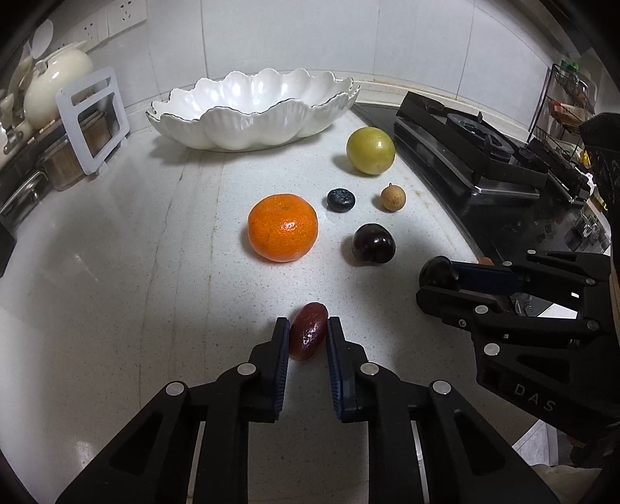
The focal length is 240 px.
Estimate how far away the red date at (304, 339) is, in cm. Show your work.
Actual size ≈ 3.2 cm
Opposite edges: (298, 361), (317, 302)
Size in the image = √((317 - 298)² + (361 - 302)²) = 62 px
Distance = focal length · actual size / size in the image = 240 · 3.2 / 62 = 12.4 cm
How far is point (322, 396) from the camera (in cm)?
10.8
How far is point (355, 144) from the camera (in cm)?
19.8
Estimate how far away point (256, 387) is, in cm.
7.3
